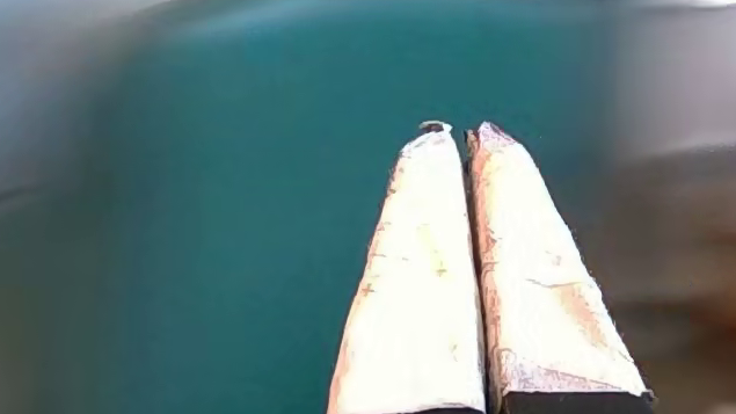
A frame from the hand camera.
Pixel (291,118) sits 33.5 cm from the camera.
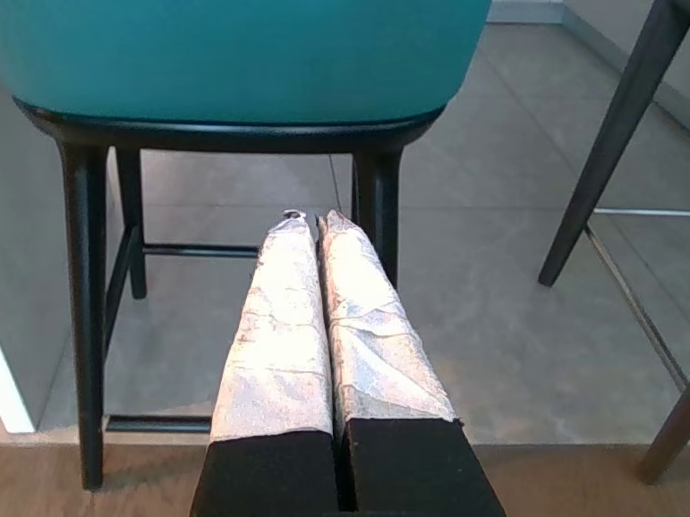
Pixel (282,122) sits 42.3 cm from the camera.
